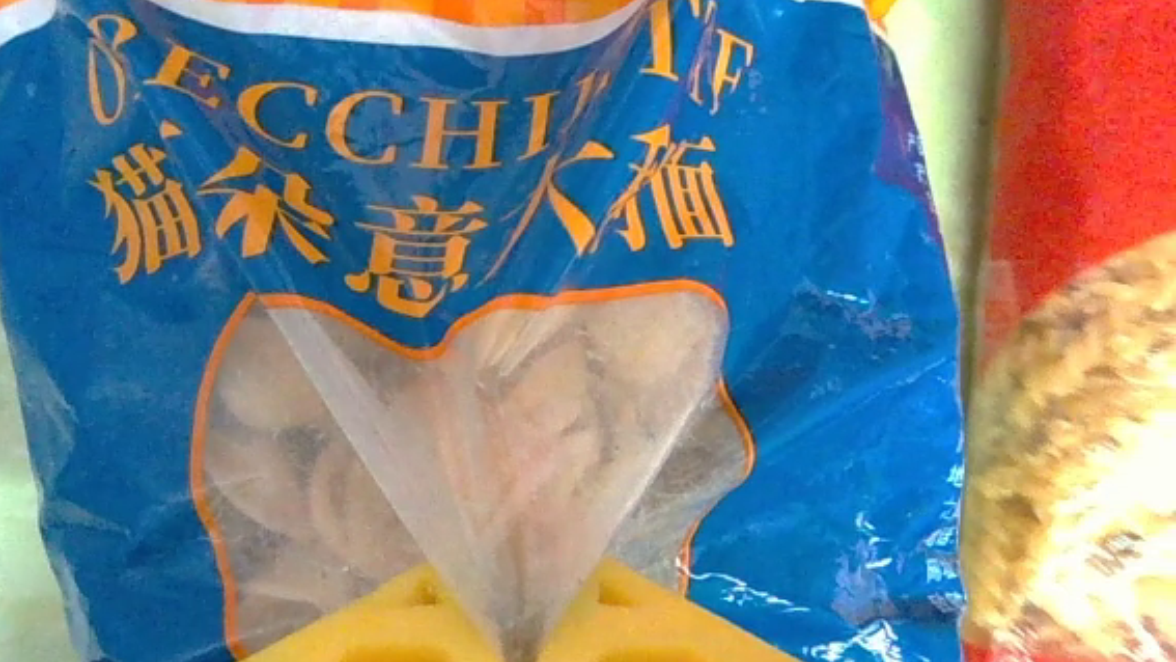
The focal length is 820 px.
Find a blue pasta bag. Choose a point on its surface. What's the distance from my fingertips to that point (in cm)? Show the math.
Where the fingertips would meet: pixel (521, 555), depth ≈ 9.5 cm
Blue pasta bag: pixel (451, 164), depth ≈ 11.9 cm
Forward = object depth − fingertip depth = 11.9 − 9.5 = 2.4 cm
Right of the fingertips ≈ -1.0 cm
Down from the fingertips ≈ -4.9 cm
Distance = √(forward² + right² + down²) = √(2.4² + (-1.0)² + (-4.9)²) = 5.5 cm
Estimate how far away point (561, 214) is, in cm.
9.9
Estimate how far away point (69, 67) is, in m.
0.112
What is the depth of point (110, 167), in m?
0.108
